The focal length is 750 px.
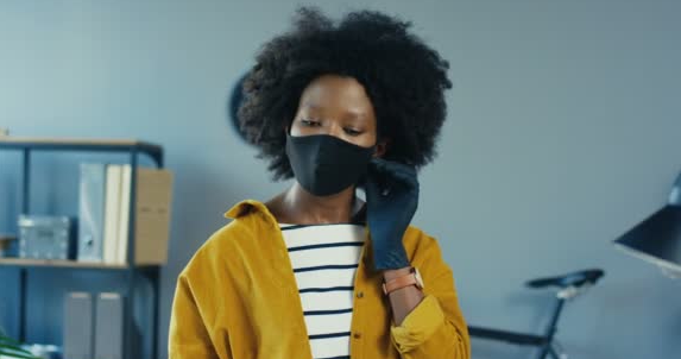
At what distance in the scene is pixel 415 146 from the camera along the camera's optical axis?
1198 millimetres

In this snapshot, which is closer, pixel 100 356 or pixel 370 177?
pixel 370 177

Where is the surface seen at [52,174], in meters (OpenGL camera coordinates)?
(-1.16, 0.02, -3.00)

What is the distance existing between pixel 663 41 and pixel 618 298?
953mm

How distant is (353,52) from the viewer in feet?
3.70

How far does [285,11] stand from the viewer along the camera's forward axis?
2905 mm

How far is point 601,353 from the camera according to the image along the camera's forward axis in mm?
2743

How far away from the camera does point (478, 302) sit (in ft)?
9.15

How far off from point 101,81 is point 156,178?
563 mm

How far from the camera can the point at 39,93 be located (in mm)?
3009

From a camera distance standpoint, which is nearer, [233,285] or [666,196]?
[233,285]

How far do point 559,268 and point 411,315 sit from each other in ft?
6.27

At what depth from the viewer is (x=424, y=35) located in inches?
110

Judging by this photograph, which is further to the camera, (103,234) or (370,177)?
(103,234)

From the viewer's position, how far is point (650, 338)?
272 centimetres

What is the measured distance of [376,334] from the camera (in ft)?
3.40

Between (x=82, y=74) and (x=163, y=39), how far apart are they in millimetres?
360

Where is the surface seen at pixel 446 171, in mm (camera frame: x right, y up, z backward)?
(398, 29, -2804)

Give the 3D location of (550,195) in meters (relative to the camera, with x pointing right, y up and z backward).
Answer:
(0.78, -0.06, -2.75)

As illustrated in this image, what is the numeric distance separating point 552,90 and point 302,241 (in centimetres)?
191

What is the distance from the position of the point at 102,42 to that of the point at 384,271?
2.30 meters
